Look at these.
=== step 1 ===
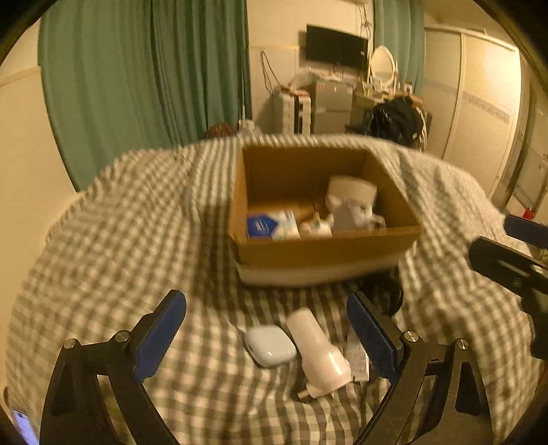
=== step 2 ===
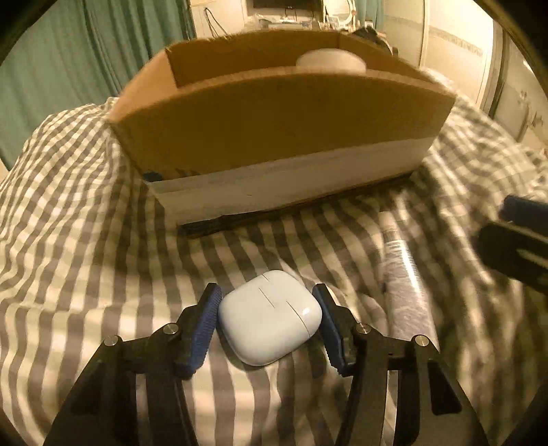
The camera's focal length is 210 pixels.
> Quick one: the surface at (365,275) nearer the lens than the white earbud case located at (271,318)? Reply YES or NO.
NO
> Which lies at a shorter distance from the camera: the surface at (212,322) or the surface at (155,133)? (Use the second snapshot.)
The surface at (155,133)
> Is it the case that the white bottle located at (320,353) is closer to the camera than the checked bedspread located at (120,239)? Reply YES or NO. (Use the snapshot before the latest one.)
YES
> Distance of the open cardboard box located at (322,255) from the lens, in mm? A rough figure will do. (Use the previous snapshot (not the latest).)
~203 mm
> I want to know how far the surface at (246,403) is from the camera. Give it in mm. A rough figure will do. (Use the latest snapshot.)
~77 mm
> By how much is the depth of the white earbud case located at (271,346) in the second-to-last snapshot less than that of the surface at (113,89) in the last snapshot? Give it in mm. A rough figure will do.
1011 mm
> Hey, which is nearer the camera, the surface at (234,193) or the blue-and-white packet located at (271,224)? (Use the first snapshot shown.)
The surface at (234,193)
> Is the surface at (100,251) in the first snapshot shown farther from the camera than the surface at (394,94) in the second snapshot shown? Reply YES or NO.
YES
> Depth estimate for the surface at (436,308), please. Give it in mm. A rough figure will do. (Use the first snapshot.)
~161 mm
